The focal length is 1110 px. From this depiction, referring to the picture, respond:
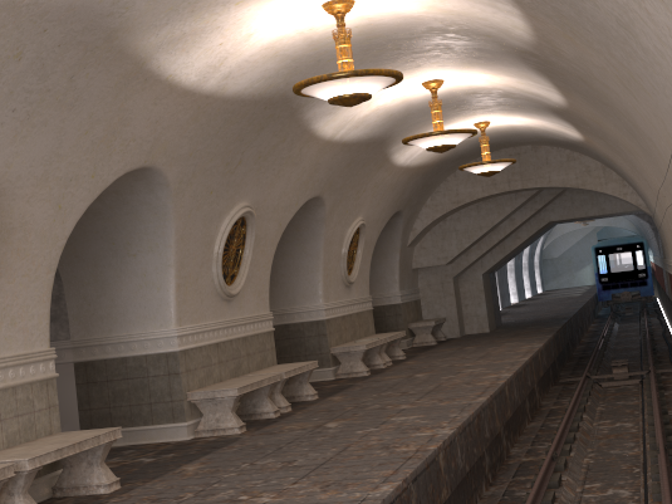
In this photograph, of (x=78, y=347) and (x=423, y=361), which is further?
(x=423, y=361)

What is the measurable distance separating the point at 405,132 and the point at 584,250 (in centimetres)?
4467

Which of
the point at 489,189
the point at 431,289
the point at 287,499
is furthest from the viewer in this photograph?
the point at 431,289

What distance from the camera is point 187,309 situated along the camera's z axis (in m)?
12.7

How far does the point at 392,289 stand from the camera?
24018mm

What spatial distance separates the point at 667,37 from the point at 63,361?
29.8 feet

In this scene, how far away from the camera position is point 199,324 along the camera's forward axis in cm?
1299

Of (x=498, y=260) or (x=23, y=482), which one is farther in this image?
(x=498, y=260)

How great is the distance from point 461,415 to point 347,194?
23.4 feet

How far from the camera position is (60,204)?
31.6 ft

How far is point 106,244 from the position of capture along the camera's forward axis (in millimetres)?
12373

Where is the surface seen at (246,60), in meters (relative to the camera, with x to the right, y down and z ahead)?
(-0.87, -1.86, 10.80)

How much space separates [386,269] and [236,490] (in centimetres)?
1552

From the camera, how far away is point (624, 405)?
1943cm

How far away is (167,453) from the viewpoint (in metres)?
11.4

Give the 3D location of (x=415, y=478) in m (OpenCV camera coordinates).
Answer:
(0.61, 1.73, 8.67)

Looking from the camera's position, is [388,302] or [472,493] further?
[388,302]

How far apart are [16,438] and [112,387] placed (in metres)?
3.49

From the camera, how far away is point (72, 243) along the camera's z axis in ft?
40.8

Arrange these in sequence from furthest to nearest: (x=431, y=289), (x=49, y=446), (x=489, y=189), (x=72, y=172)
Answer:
1. (x=431, y=289)
2. (x=489, y=189)
3. (x=72, y=172)
4. (x=49, y=446)

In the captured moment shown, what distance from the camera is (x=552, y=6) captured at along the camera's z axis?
8000 mm

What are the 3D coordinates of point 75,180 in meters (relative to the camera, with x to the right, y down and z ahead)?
(-2.27, -0.63, 9.71)

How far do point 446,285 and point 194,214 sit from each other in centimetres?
1409
